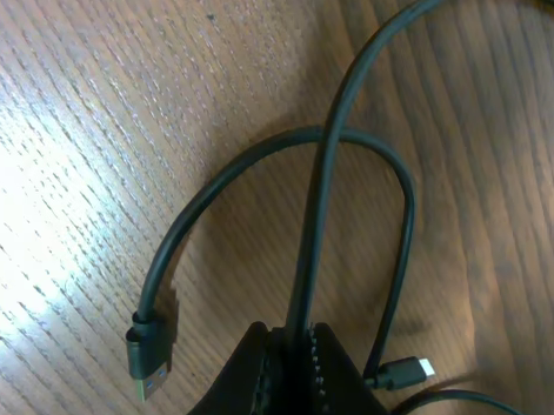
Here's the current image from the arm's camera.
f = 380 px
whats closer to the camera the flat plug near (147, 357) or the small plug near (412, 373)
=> The flat plug
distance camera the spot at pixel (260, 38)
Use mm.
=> Approx. 128 mm
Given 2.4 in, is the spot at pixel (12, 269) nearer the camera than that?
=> No
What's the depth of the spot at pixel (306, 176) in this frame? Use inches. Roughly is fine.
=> Approx. 6 in
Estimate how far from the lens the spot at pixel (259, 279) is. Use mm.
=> Approx. 148 mm
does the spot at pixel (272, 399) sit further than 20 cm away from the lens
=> No
